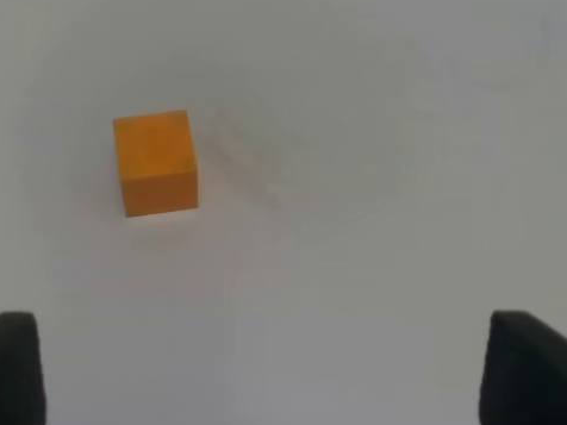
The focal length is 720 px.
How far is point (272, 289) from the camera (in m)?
0.370
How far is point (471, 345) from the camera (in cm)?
35.9
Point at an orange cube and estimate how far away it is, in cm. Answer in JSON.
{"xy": [156, 163], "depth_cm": 36.0}
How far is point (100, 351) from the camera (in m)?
0.347
